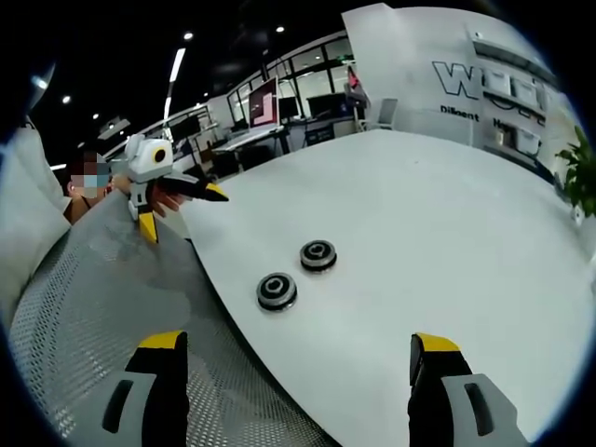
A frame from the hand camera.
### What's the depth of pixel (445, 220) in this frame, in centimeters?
About 25.3 cm.

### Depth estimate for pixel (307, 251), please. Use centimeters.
About 23.4 cm.

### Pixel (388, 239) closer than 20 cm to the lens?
No.

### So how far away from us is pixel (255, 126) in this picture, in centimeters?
About 85.2 cm.

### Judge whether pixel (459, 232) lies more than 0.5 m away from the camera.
No.

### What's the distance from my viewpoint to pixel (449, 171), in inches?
About 15.7 in.

